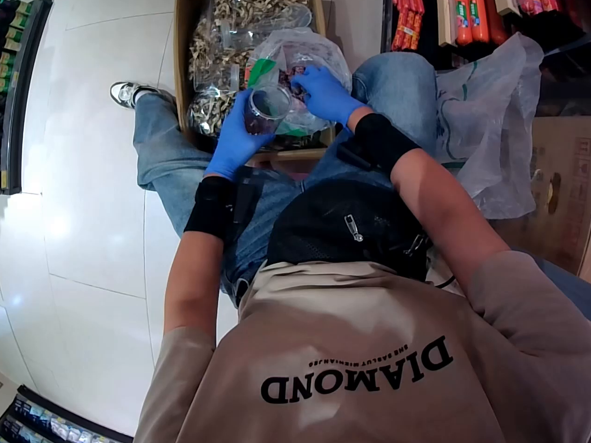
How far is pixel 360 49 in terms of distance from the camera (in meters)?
0.941

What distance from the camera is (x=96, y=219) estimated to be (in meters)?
1.013

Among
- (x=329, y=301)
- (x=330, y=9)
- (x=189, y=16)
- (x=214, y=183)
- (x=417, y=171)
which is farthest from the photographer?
(x=330, y=9)

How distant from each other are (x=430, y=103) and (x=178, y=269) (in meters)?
0.531

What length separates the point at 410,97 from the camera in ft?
1.516

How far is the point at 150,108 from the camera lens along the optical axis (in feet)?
2.341

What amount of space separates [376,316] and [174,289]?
0.279 m

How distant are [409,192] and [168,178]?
0.452 m

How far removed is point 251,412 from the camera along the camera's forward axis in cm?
21.7

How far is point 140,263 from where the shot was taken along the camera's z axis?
105.1 cm

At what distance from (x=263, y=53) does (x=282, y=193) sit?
0.964 ft

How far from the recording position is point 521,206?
0.389 m

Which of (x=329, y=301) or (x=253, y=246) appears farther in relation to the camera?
(x=253, y=246)

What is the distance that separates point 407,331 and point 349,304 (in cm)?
9.2

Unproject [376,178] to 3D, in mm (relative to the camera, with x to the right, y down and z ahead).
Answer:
(136, -73, 466)

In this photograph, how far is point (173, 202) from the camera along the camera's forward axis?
53.6 cm

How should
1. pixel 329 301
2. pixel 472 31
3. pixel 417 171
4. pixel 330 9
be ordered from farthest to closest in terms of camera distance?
pixel 330 9 > pixel 472 31 > pixel 417 171 > pixel 329 301

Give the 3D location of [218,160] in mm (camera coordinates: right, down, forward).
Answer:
(-138, -110, 497)

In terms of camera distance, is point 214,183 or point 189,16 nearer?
point 214,183

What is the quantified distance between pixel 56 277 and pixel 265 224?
50.36 inches

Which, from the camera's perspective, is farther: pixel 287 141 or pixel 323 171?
pixel 287 141

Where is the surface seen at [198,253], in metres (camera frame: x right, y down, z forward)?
(-0.145, 0.048, 0.407)

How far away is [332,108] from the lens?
0.476 metres
